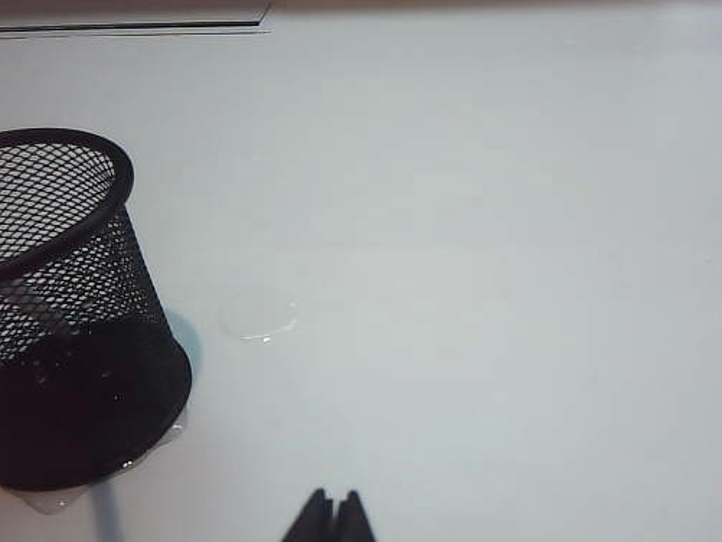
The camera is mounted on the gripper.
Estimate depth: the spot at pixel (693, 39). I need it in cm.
54.2 centimeters.
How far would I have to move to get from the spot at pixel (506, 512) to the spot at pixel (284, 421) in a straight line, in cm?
9.0 centimeters.
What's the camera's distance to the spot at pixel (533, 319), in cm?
29.2 centimeters.
